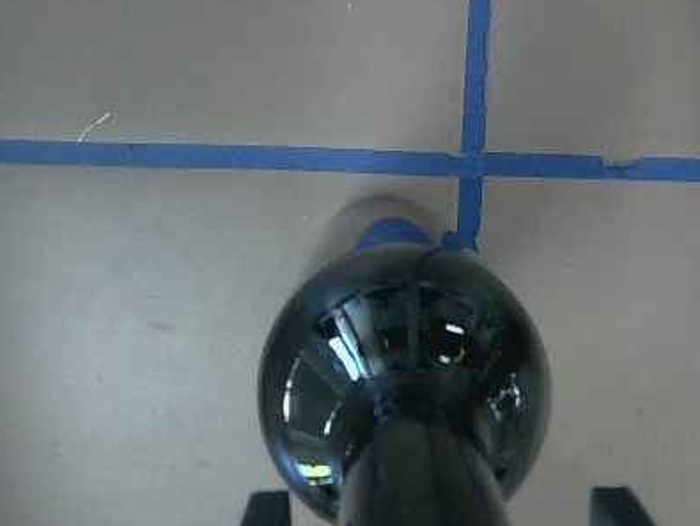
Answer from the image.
> What's the camera's distance to pixel 220,252 (centimetres)? Digits only.
35.0
> In terms of distance to the camera, which is greater: pixel 690,335 or the upright bottle at pixel 406,390?
pixel 690,335
> I'm trying to figure out how much farther back pixel 13,514 is than pixel 334,351. Any idea (centimetres)? Digits only.
18.9
> Which one is less deep in the scene, pixel 562,519 or pixel 279,436?
pixel 279,436
> Based on this photo, what's the distance between pixel 644,2 and the upright bottle at pixel 406,390 (centimetres)? Digits only.
22.7
> Would you say pixel 644,2 sits under 80 cm away from the camera?
Yep
> Can you measure pixel 562,519 to pixel 13,514 (centimetres)? Digits only.
24.5
